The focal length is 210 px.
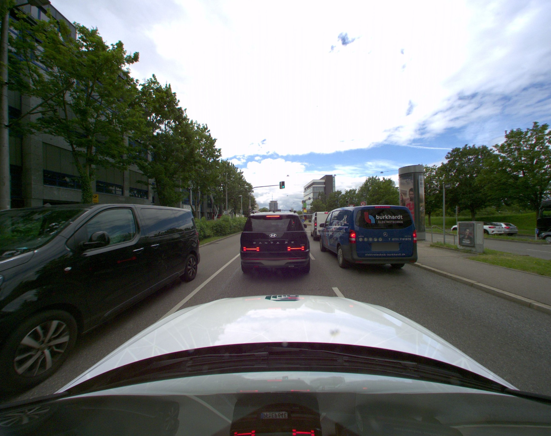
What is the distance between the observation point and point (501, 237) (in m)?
18.0

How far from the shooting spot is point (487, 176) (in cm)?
2504

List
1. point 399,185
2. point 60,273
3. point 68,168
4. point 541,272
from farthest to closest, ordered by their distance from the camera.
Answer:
point 68,168 > point 399,185 > point 541,272 > point 60,273

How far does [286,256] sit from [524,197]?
3369 centimetres

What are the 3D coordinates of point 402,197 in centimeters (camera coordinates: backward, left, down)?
(-1383, -825, -131)

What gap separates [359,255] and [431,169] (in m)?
37.9

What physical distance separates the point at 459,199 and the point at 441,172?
5254 mm

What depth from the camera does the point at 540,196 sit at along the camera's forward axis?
2192 cm

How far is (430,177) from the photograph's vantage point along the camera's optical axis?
32.5 metres

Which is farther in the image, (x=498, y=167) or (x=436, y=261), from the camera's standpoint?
(x=498, y=167)

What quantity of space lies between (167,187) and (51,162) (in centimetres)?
733

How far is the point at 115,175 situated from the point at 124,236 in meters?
21.2

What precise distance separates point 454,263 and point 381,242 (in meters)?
2.73

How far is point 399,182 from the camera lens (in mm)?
14070

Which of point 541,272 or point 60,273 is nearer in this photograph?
point 60,273

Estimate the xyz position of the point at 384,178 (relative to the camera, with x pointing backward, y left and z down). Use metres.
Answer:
(-45.95, -23.40, -8.39)

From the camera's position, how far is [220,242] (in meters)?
14.5

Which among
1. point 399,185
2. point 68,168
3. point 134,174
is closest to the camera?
point 399,185

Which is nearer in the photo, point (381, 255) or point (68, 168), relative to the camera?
point (381, 255)

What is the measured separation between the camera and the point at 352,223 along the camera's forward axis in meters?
5.56

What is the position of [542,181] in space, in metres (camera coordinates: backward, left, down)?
(-19.90, -25.36, -3.36)

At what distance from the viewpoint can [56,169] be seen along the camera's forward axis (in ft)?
46.8

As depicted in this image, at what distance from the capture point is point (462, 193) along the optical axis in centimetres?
3129
